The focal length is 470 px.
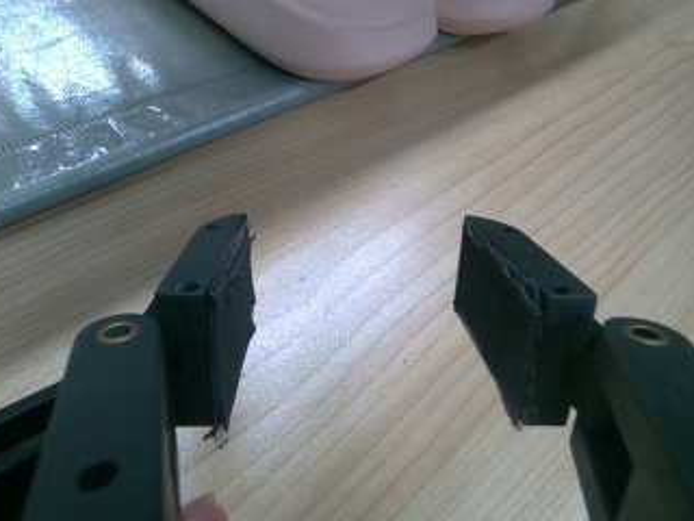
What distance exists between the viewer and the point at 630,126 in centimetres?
26.4

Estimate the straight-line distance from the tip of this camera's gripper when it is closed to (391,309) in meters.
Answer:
0.065

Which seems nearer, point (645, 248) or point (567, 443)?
point (567, 443)

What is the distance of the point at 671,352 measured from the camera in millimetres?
69

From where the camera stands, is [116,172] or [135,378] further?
[116,172]

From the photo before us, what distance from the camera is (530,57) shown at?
0.901 ft

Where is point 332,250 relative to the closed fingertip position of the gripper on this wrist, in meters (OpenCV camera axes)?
(-0.005, 0.001, 0.065)

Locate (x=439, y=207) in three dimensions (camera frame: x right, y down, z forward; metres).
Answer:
(0.038, -0.022, 0.197)

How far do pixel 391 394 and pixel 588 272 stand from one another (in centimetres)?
10.6

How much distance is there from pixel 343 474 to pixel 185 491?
1.72 inches

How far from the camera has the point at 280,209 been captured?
0.177 metres

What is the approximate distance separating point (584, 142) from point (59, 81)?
9.58 inches

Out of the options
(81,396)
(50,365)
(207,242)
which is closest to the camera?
(81,396)

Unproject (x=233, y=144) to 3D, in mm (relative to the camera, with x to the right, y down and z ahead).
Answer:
(-46, -46, 187)

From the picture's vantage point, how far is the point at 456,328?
0.556ft

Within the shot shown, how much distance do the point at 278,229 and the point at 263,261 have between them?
0.60 inches

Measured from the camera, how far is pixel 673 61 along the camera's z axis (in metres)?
0.316

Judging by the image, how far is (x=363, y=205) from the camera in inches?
7.38

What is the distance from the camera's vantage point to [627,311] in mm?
195

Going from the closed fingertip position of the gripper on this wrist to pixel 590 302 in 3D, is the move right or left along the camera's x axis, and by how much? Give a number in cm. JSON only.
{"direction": "right", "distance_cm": 3.9}

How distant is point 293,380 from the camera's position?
14.5 centimetres

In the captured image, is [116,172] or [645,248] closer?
[116,172]

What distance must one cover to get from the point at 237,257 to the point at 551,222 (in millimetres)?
162

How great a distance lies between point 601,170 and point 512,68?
0.076 meters

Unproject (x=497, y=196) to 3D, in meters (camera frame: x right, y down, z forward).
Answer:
(0.066, -0.028, 0.210)

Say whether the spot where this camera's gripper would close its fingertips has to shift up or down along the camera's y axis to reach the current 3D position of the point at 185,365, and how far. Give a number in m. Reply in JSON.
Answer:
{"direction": "down", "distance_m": 0.023}

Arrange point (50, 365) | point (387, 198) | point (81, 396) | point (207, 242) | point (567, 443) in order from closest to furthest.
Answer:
point (81, 396) → point (207, 242) → point (50, 365) → point (567, 443) → point (387, 198)
